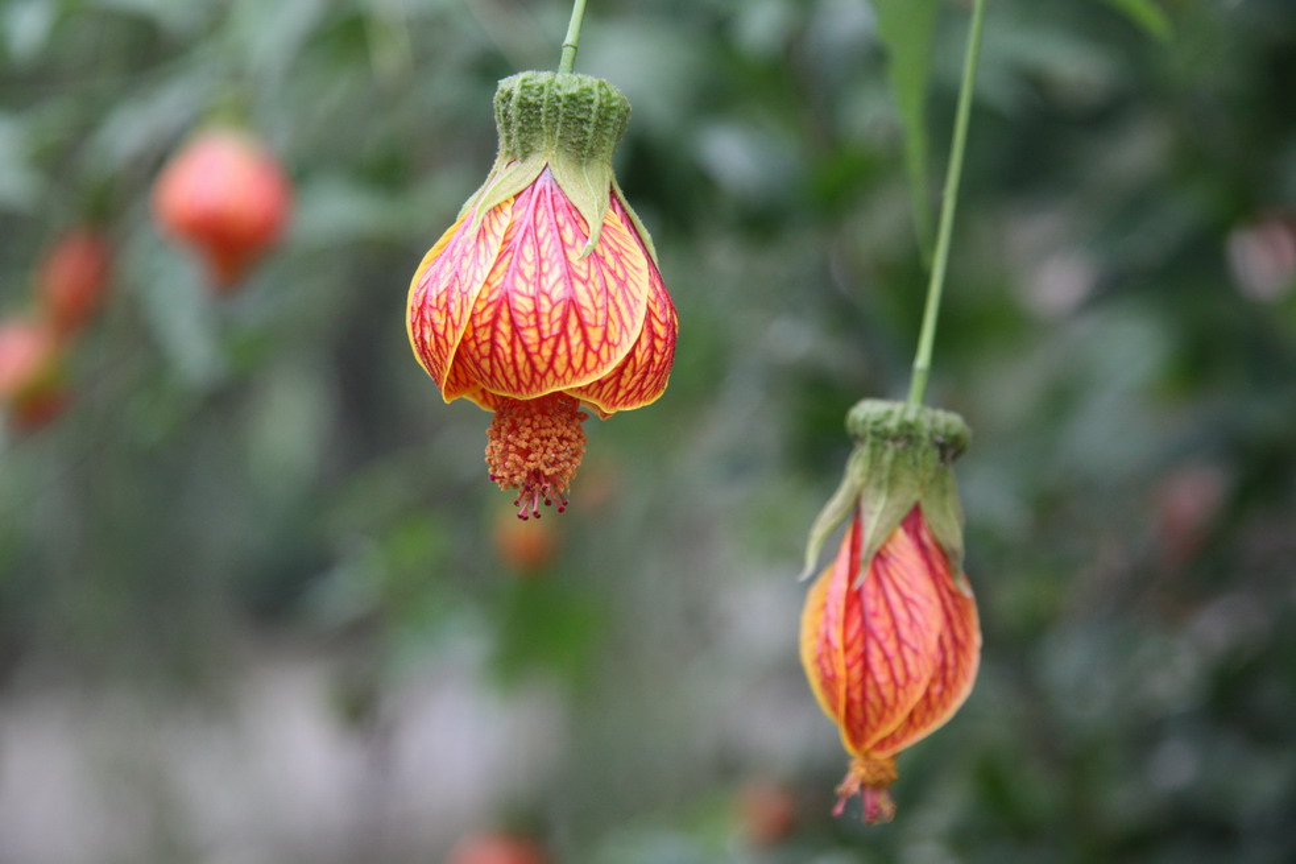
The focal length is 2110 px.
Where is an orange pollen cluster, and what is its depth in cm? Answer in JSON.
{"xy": [535, 449], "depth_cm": 24.9}
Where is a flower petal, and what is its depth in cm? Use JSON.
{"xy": [947, 648], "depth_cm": 26.4}
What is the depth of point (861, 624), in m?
0.265
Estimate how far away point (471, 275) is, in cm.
23.9
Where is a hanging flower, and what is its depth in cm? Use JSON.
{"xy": [545, 286], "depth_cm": 23.9}
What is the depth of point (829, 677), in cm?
26.3
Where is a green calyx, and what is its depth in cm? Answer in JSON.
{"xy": [897, 478], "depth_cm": 28.3}
